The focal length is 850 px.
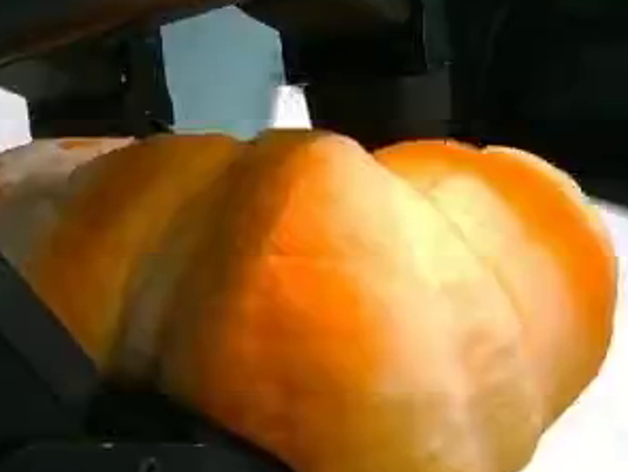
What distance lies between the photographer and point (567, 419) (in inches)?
11.10

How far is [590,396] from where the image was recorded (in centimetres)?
29.5

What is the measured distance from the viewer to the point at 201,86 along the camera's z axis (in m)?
0.304

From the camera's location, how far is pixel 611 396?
298mm

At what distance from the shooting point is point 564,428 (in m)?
0.277
